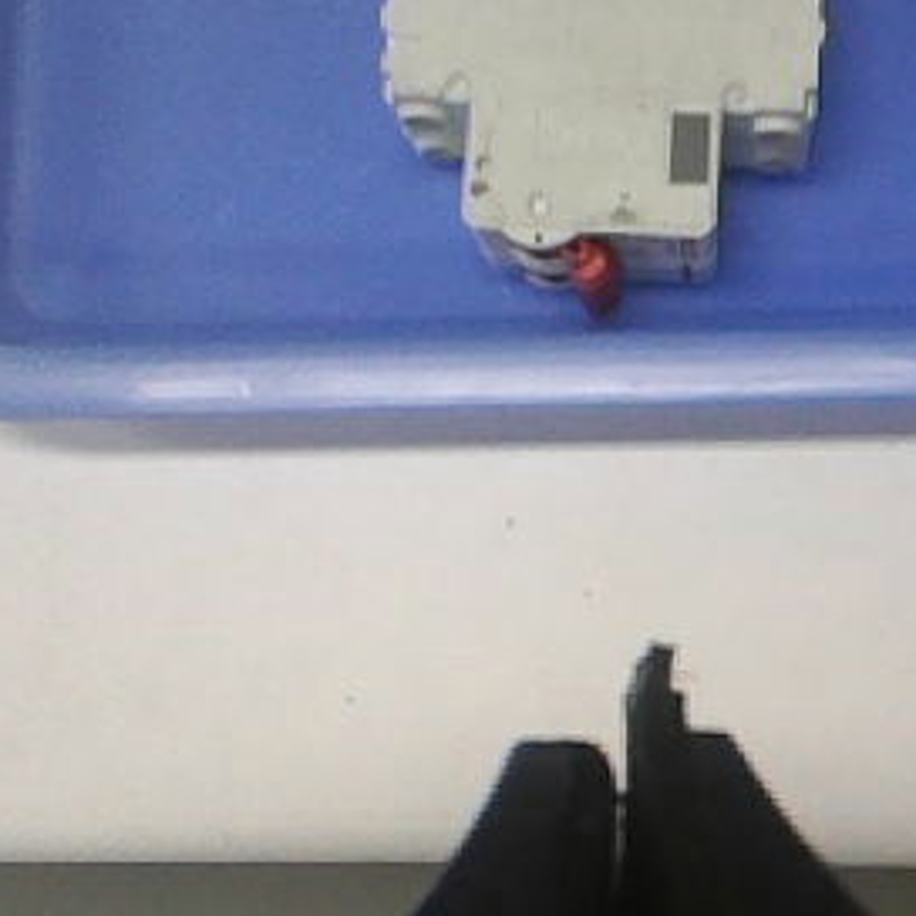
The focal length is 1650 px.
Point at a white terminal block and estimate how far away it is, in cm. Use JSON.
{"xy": [591, 52], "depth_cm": 28.9}
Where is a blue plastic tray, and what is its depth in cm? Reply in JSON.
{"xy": [133, 193], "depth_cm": 32.8}
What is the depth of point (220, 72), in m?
0.331
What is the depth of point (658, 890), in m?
0.100
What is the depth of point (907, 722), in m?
0.306
